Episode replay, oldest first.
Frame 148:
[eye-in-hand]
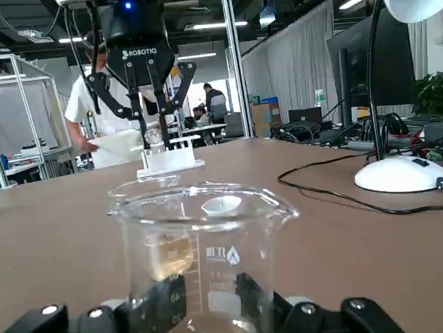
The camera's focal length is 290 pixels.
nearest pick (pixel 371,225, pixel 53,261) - Pixel 371,225
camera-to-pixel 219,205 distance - 15.0cm
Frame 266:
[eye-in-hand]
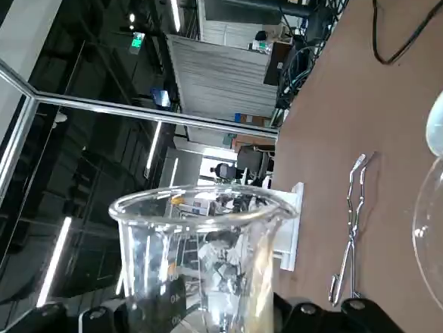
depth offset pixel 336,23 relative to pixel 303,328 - 62.8cm
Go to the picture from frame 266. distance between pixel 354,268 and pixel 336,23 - 60.2cm
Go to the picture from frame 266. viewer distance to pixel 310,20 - 92.5cm
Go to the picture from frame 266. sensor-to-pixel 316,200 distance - 61.8cm
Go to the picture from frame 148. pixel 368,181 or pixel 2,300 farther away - Pixel 368,181
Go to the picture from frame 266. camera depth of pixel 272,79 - 129.1cm
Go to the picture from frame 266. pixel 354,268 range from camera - 38.7cm
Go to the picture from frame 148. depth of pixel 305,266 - 28.7cm
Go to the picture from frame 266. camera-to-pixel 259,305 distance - 10.0cm
